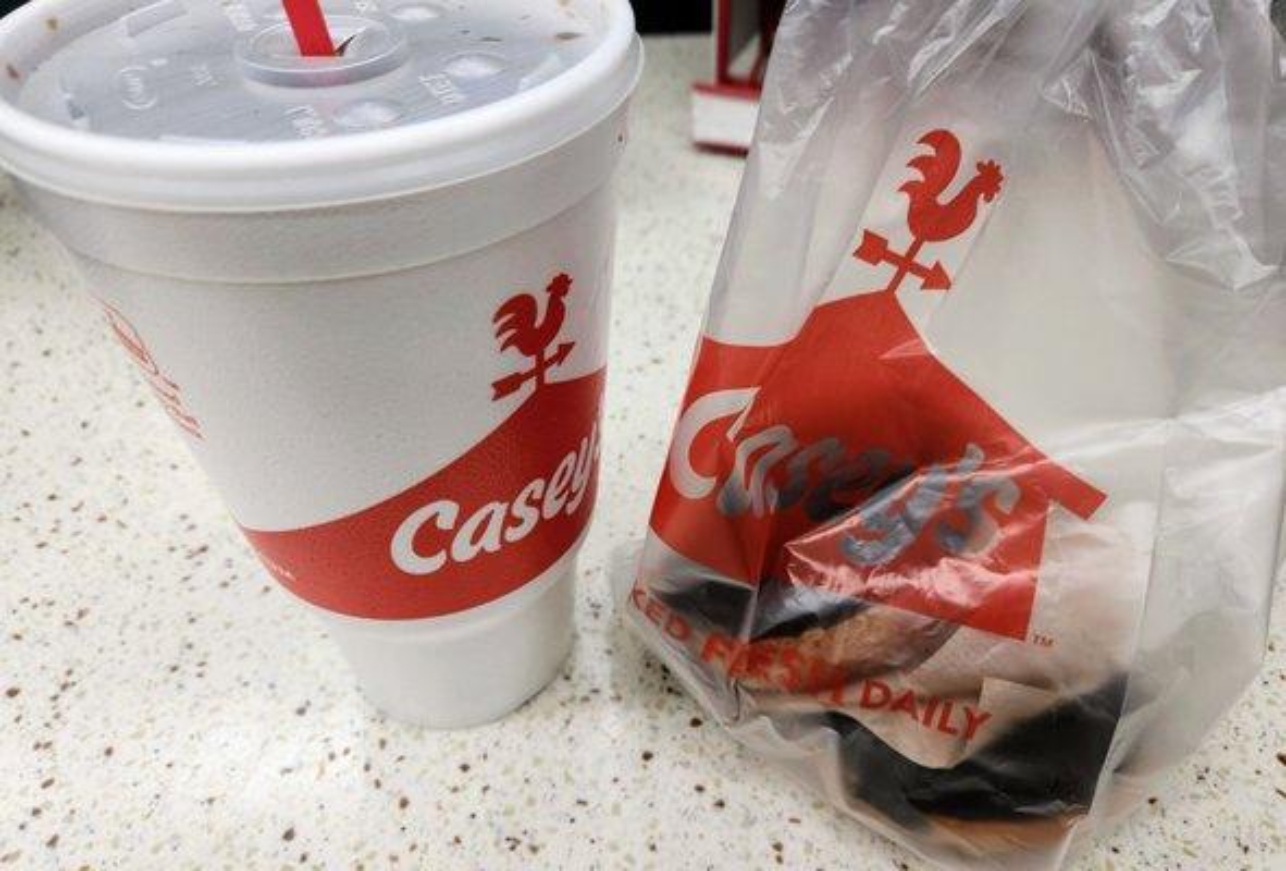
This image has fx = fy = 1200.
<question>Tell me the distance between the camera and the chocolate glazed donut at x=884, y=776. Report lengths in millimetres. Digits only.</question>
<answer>252</answer>
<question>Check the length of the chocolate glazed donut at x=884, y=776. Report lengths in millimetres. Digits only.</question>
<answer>95</answer>
